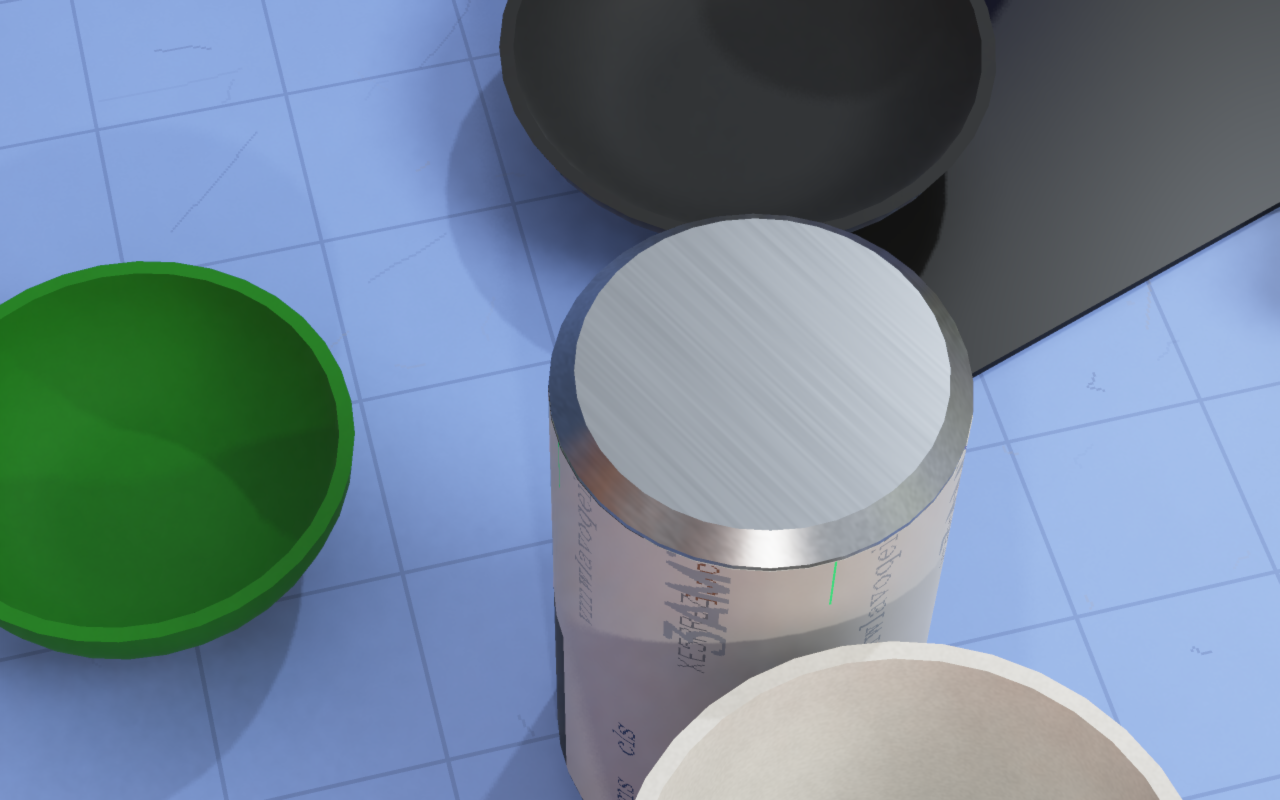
The distance between the lens and the can at (x=740, y=473) is 16.4 inches.
Going straight from the bowl at (x=749, y=102) to the can at (x=740, y=473) covers 8.0 inches.
Along the camera's viewing axis, the bowl at (x=749, y=102) is 23.8 inches out.
In camera coordinates, pixel (x=939, y=716) has a depth of 17.1 inches.
The camera is separated from pixel (x=138, y=503) by 21.6 inches.
Pixel (x=967, y=68) sits 23.3 inches from the camera.
